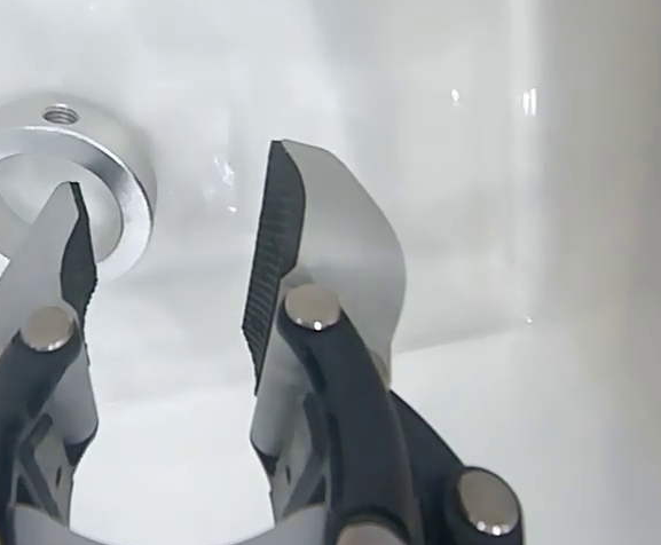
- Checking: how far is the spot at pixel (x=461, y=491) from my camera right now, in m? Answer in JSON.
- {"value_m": 0.080}
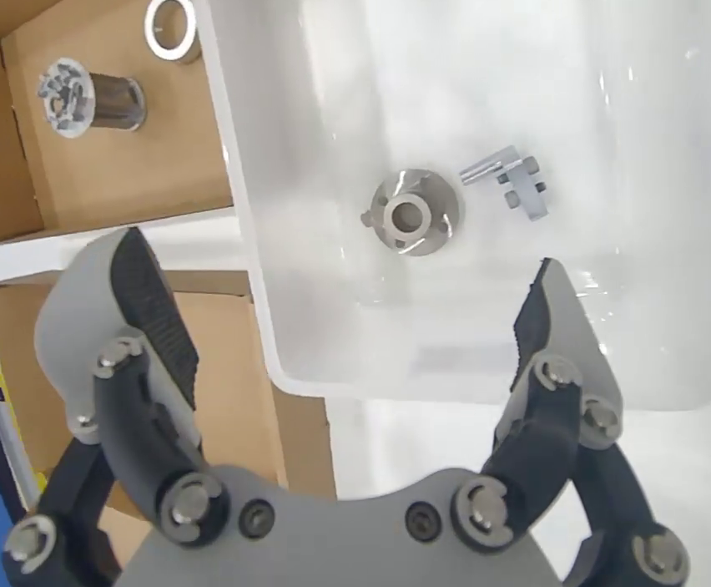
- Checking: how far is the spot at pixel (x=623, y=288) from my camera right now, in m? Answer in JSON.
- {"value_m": 0.232}
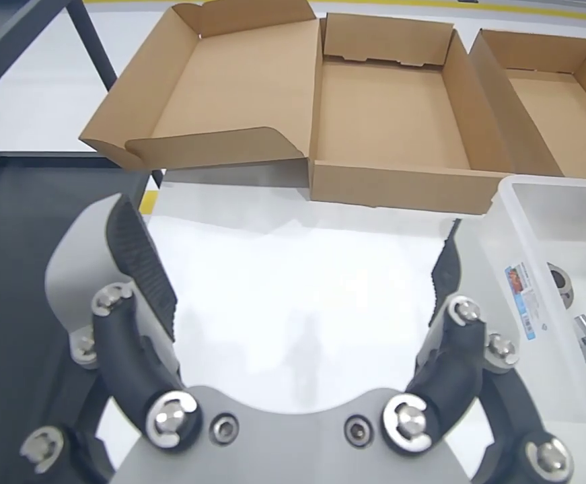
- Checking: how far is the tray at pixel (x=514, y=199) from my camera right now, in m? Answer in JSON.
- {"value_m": 0.285}
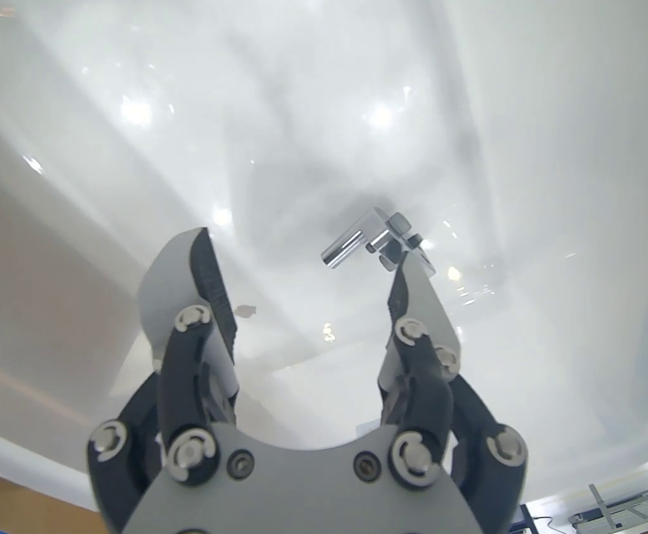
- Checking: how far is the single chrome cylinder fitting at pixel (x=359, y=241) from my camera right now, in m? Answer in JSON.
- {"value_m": 0.150}
